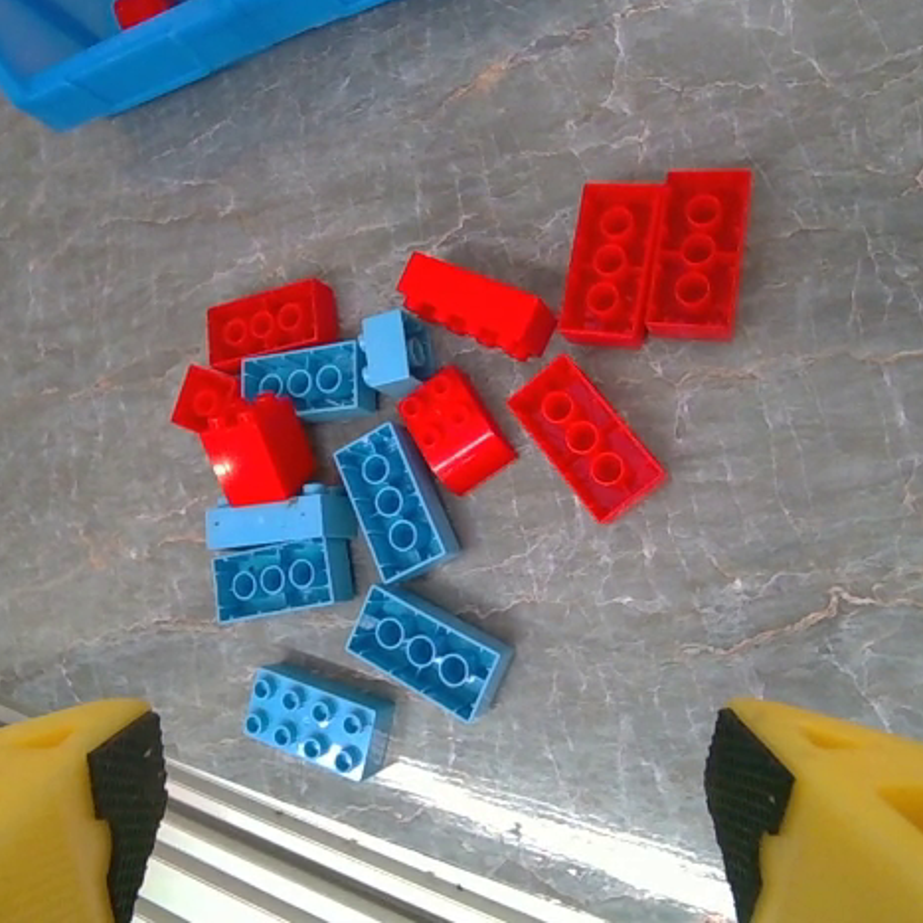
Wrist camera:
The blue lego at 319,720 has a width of 3.5 cm.
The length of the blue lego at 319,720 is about 6.7 cm.
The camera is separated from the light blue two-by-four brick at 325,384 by 36.2 cm.
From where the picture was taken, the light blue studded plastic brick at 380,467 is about 34.7 cm away.
